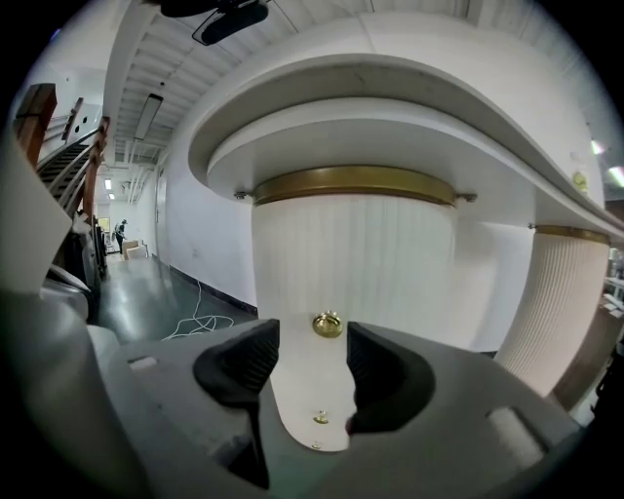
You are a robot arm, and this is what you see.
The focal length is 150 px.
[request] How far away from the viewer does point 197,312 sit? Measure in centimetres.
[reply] I'd say 101.4 cm.
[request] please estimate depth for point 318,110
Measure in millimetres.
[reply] It's 67 mm away.
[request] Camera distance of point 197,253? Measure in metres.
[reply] Somewhere near 1.316 m.
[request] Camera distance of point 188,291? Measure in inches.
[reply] Maybe 51.3 in.
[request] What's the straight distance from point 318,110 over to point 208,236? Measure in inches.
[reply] roughly 57.0 in
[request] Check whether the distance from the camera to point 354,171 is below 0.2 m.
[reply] yes
